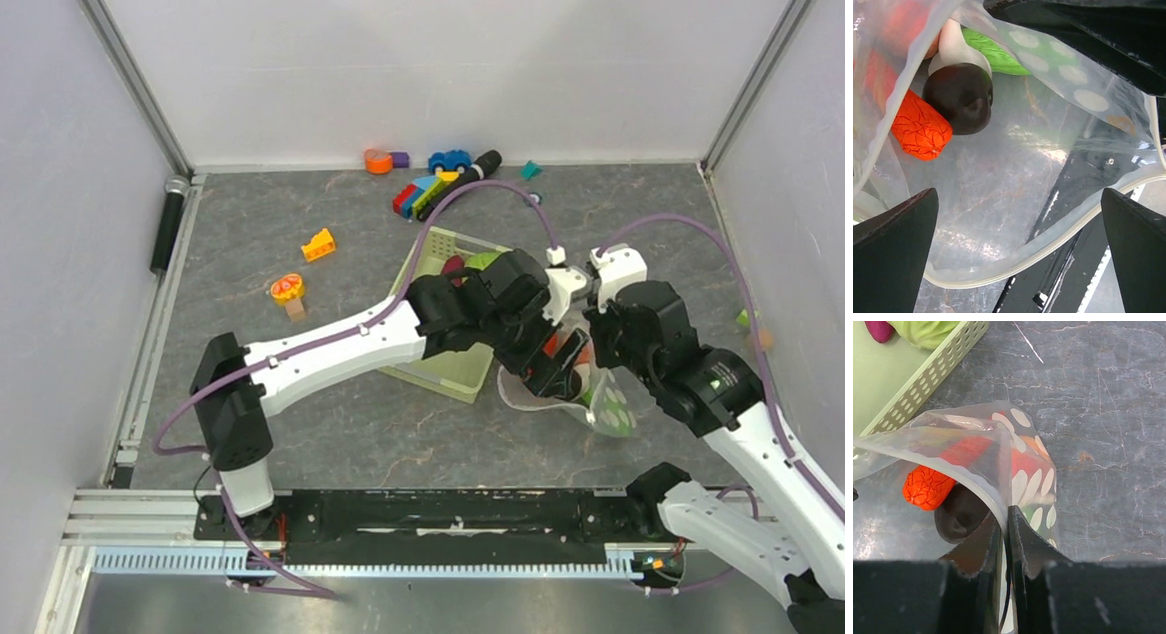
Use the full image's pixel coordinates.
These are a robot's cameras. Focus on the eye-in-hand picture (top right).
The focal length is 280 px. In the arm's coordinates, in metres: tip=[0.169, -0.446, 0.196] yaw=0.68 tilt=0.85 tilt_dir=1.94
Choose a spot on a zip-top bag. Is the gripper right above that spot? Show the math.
Zip-top bag: at (1003, 176)
Going straight down, the gripper lands at: (967, 160)
Gap right in the picture: about 0.042 m
Gap up in the picture: about -0.021 m
Picture right, in the arm's axes = (cos(yaw), sin(yaw)) = (cos(0.68), sin(0.68)) = (0.778, 0.629)
Picture up, in the arm's axes = (-sin(yaw), cos(yaw)) = (-0.629, 0.778)
Move = gap right * picture right + gap up * picture up = 0.042 * (0.778, 0.629) + (-0.021) * (-0.629, 0.778) = (0.046, 0.010) m
Target = tip + move = (0.169, -0.446) + (0.046, 0.010) = (0.215, -0.436) m
Length of the move = sqrt(0.046^2 + 0.010^2) = 0.047 m
Lined up (within 0.02 m)? 0.047 >= 0.02, so no
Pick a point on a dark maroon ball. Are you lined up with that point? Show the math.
Dark maroon ball: at (960, 98)
Going straight down, the gripper lands at: (967, 160)
Gap right in the picture: about -0.016 m
Gap up in the picture: about 0.060 m
Picture right, in the arm's axes = (cos(yaw), sin(yaw)) = (cos(0.68), sin(0.68)) = (0.778, 0.629)
Picture up, in the arm's axes = (-sin(yaw), cos(yaw)) = (-0.629, 0.778)
Move = gap right * picture right + gap up * picture up = -0.016 * (0.778, 0.629) + 0.060 * (-0.629, 0.778) = (-0.050, 0.037) m
Target = tip + move = (0.169, -0.446) + (-0.050, 0.037) = (0.119, -0.409) m
Length of the move = sqrt((-0.050)^2 + 0.037^2) = 0.062 m
Lined up (within 0.02 m)? 0.062 >= 0.02, so no
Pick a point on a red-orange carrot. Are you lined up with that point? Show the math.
Red-orange carrot: at (918, 127)
Going straight down, the gripper lands at: (967, 160)
Gap right in the picture: about -0.050 m
Gap up in the picture: about 0.035 m
Picture right, in the arm's axes = (cos(yaw), sin(yaw)) = (cos(0.68), sin(0.68)) = (0.778, 0.629)
Picture up, in the arm's axes = (-sin(yaw), cos(yaw)) = (-0.629, 0.778)
Move = gap right * picture right + gap up * picture up = -0.050 * (0.778, 0.629) + 0.035 * (-0.629, 0.778) = (-0.061, -0.004) m
Target = tip + move = (0.169, -0.446) + (-0.061, -0.004) = (0.108, -0.450) m
Length of the move = sqrt((-0.061)^2 + (-0.004)^2) = 0.061 m
Lined up (within 0.02 m)? 0.061 >= 0.02, so no
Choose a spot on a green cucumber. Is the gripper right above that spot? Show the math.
Green cucumber: at (993, 55)
Going straight down, the gripper lands at: (967, 160)
Gap right in the picture: about 0.022 m
Gap up in the picture: about 0.108 m
Picture right, in the arm's axes = (cos(yaw), sin(yaw)) = (cos(0.68), sin(0.68)) = (0.778, 0.629)
Picture up, in the arm's axes = (-sin(yaw), cos(yaw)) = (-0.629, 0.778)
Move = gap right * picture right + gap up * picture up = 0.022 * (0.778, 0.629) + 0.108 * (-0.629, 0.778) = (-0.051, 0.098) m
Target = tip + move = (0.169, -0.446) + (-0.051, 0.098) = (0.118, -0.348) m
Length of the move = sqrt((-0.051)^2 + 0.098^2) = 0.110 m
Lined up (within 0.02 m)? 0.110 >= 0.02, so no
